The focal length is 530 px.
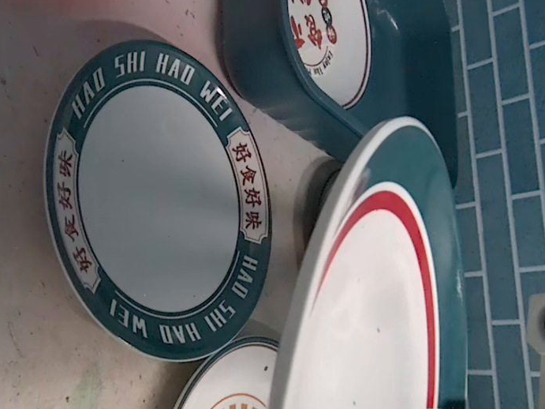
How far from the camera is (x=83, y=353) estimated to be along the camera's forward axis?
27.6 cm

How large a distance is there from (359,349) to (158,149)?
8.32 inches

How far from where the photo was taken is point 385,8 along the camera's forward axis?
2.140 ft

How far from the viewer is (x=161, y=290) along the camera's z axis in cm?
31.8

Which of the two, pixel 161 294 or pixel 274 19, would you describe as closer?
pixel 161 294

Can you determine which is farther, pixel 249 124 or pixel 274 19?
pixel 249 124

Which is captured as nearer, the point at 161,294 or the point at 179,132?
the point at 161,294

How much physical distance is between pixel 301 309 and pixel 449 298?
14.4cm

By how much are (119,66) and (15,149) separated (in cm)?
7.7

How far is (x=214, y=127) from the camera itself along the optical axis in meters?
0.376

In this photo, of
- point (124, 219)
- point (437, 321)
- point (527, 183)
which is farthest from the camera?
point (527, 183)

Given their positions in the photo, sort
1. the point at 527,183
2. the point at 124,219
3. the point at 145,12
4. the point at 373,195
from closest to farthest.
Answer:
1. the point at 373,195
2. the point at 124,219
3. the point at 145,12
4. the point at 527,183

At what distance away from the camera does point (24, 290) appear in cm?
25.5

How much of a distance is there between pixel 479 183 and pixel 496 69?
0.154m

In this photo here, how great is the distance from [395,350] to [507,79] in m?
0.677

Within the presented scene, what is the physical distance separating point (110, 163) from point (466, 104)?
0.632 meters

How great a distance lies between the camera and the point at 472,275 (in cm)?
75.9

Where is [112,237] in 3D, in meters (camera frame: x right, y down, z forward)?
(-0.091, 0.019, 0.298)

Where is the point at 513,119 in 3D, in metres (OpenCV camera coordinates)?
(0.334, -0.106, 0.753)

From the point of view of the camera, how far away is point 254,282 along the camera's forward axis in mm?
378

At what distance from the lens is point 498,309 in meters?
0.731

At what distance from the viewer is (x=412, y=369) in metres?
0.204

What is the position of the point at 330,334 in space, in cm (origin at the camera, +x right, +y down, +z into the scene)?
(1.6, 3.4, 14.4)
